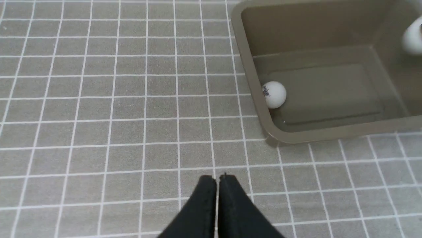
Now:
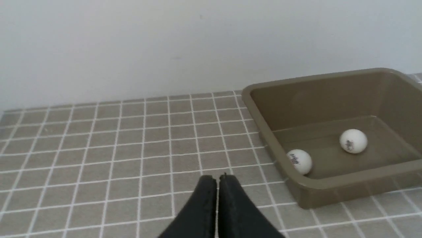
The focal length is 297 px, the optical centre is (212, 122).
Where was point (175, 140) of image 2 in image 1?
[152, 57]
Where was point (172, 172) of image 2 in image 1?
[146, 94]
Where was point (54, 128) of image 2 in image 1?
[14, 28]
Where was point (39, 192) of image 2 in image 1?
[8, 105]
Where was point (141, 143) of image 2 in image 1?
[114, 56]
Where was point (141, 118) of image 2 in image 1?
[115, 23]
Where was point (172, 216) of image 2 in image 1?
[144, 143]
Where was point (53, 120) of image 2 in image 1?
[12, 16]
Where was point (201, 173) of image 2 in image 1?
[176, 98]
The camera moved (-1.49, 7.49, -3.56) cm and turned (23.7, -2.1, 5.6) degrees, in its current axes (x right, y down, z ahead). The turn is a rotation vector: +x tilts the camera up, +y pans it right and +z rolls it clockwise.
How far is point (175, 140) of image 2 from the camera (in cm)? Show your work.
In image 1: (152, 57)
Lens distortion: small
With the camera's turn undone = (152, 57) rotated by (-23.7, 2.1, -5.6) degrees = (163, 187)
Parallax in y = 187 - 140 = 47 px
Pixels from centre = 187 - 122 = 65 px
Depth = (focal length * move down - pixels from centre * move ahead) / parallax = (297 * 7.49 - 65 * (-3.56)) / 47 = (2224.53 - (-231.4)) / 47 = 2455.93 / 47 = 52.3 cm
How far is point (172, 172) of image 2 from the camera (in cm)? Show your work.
In image 1: (146, 94)
Lens distortion: small
With the camera's turn undone = (146, 94) rotated by (-23.7, 2.1, -5.6) degrees = (158, 226)
Parallax in y = 226 - 172 = 54 px
Pixels from centre = 226 - 122 = 104 px
Depth = (focal length * move down - pixels from centre * move ahead) / parallax = (297 * 7.49 - 104 * (-3.56)) / 54 = (2224.53 - (-370.24)) / 54 = 2594.77 / 54 = 48.1 cm
